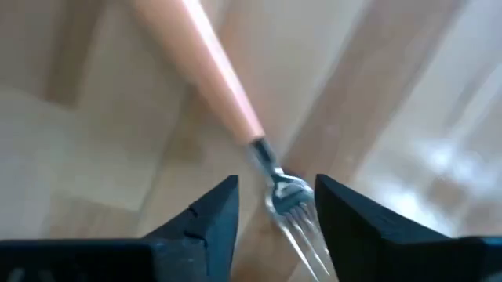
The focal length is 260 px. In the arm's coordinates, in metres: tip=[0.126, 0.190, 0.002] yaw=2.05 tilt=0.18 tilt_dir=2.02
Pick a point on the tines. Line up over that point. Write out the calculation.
Tines: pixel (292, 205)
Going straight down, the gripper lands at: (271, 168)
Gap right in the picture ≈ 0.012 m
Gap up in the picture ≈ -0.023 m
Picture right, in the arm's axes = (cos(yaw), sin(yaw)) = (cos(2.05), sin(2.05)) = (-0.461, 0.887)
Picture up, in the arm's axes = (-sin(yaw), cos(yaw)) = (-0.887, -0.461)
Move = gap right * picture right + gap up * picture up = 0.012 * (-0.461, 0.887) + (-0.023) * (-0.887, -0.461) = (0.015, 0.021) m
New position = tip + move = (0.126, 0.190) + (0.015, 0.021) = (0.141, 0.211) m
Distance to move = sqrt(0.015^2 + 0.021^2) = 0.026 m
Lined up already (within 0.02 m)? 0.026 >= 0.02, so no
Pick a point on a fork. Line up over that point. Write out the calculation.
Fork: pixel (234, 102)
Going straight down, the gripper lands at: (271, 168)
Gap right in the picture ≈ -0.018 m
Gap up in the picture ≈ 0.034 m
Picture right, in the arm's axes = (cos(yaw), sin(yaw)) = (cos(2.05), sin(2.05)) = (-0.461, 0.887)
Picture up, in the arm's axes = (-sin(yaw), cos(yaw)) = (-0.887, -0.461)
Move = gap right * picture right + gap up * picture up = -0.018 * (-0.461, 0.887) + 0.034 * (-0.887, -0.461) = (-0.022, -0.032) m
New position = tip + move = (0.126, 0.190) + (-0.022, -0.032) = (0.104, 0.158) m
Distance to move = sqrt((-0.022)^2 + (-0.032)^2) = 0.039 m
Lined up already (within 0.02 m)? 0.039 >= 0.02, so no
